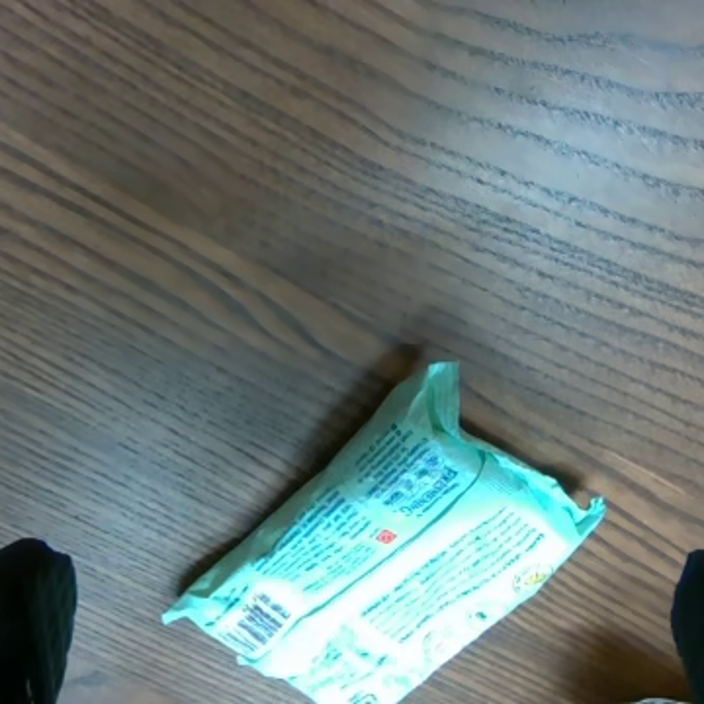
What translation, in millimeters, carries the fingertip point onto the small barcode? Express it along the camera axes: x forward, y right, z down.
(105, -33, 53)
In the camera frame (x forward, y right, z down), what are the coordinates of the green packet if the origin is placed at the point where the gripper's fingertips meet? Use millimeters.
(85, 16, 19)
